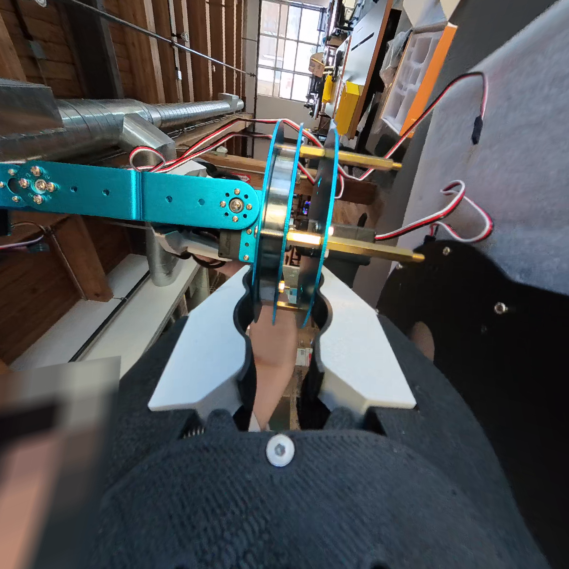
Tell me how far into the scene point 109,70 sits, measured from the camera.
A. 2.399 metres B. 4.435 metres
A
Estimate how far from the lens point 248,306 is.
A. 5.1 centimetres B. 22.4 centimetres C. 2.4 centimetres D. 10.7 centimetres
D
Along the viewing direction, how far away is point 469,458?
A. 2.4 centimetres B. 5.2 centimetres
B
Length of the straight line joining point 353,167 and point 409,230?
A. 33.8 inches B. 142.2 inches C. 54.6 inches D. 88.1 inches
B
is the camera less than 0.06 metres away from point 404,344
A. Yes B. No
B
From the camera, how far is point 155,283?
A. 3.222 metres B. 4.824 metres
A
